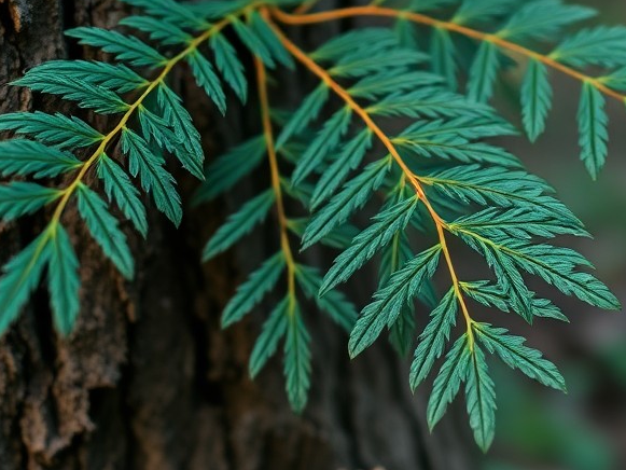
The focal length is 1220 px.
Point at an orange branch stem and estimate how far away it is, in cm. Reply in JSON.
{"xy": [446, 27], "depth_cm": 31.5}
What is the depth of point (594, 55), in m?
0.30
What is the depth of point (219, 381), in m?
0.35
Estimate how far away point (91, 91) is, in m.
0.26
